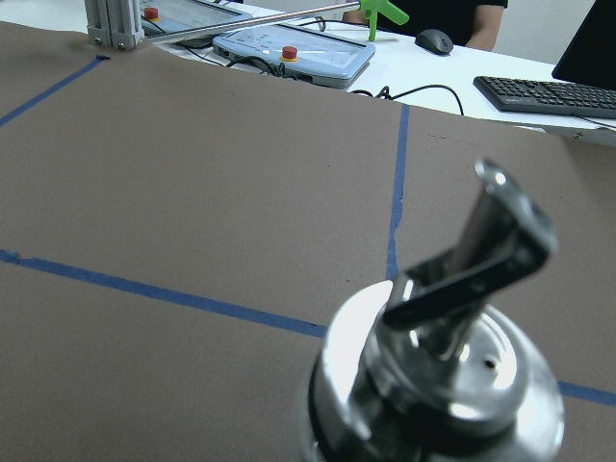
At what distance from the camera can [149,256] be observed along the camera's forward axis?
13.07 inches

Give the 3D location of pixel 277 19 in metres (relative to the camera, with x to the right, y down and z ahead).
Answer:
(-0.069, -0.457, 0.969)

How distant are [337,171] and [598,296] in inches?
10.04

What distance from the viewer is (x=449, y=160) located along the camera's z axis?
50.5cm

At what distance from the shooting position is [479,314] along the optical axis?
0.277 ft

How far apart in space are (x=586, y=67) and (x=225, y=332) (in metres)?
0.64

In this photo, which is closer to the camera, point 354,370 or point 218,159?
point 354,370

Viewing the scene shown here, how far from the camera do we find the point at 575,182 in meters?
0.51

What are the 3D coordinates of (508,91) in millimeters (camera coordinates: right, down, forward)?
(418, -288, 932)

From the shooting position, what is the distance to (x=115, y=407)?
244 millimetres

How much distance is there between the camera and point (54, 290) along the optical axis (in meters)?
0.30

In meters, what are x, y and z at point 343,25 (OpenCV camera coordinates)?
(0.089, -0.538, 1.173)

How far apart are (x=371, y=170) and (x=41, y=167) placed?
0.31m

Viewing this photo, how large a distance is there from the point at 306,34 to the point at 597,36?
58.8 centimetres

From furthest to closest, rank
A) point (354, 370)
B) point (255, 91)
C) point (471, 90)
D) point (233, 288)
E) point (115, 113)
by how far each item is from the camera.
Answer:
point (471, 90) > point (255, 91) > point (115, 113) > point (233, 288) > point (354, 370)

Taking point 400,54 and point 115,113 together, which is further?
point 400,54

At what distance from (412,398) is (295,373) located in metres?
0.20

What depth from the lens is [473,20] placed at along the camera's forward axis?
137.7cm

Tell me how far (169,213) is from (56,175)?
111 millimetres

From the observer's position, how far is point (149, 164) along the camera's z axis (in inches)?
16.58

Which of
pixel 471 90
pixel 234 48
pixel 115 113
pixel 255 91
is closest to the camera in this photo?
pixel 115 113

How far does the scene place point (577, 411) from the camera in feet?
0.92

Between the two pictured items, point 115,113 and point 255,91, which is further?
point 255,91
